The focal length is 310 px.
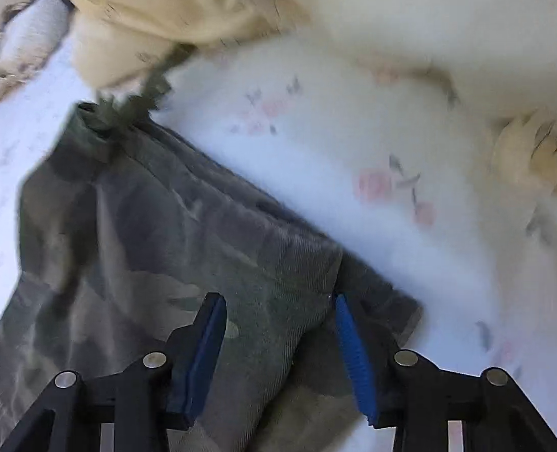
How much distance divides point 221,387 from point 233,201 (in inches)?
3.52

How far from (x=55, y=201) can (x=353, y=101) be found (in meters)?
0.213

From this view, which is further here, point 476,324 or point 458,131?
point 458,131

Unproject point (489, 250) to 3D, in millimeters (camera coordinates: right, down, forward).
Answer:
(88, 11, 110)

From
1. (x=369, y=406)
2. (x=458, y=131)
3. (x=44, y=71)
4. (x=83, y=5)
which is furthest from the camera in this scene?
(x=44, y=71)

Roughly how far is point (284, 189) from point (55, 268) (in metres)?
0.179

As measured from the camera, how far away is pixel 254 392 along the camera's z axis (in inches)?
4.76

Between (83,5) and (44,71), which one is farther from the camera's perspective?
(44,71)

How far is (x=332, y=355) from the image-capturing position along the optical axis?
0.119 meters

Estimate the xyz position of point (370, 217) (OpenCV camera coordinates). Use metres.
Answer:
(0.040, -0.004, 0.134)

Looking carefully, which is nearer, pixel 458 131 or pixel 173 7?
pixel 458 131

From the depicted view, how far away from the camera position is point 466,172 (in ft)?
0.408

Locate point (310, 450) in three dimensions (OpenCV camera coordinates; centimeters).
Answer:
(1.3, 9.4, 10.7)

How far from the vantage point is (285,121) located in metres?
0.167

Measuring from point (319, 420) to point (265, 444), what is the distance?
2.7 cm

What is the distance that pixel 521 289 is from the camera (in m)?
0.099

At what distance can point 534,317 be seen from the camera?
93 mm

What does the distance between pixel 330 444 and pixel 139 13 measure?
0.281 m

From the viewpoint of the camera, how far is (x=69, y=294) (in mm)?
183

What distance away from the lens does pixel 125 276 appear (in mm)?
166

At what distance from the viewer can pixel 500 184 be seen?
116 mm

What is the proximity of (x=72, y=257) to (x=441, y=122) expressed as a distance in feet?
0.800

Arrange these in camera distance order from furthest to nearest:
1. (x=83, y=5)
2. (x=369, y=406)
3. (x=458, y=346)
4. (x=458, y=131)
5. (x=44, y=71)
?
(x=44, y=71) → (x=83, y=5) → (x=458, y=131) → (x=458, y=346) → (x=369, y=406)
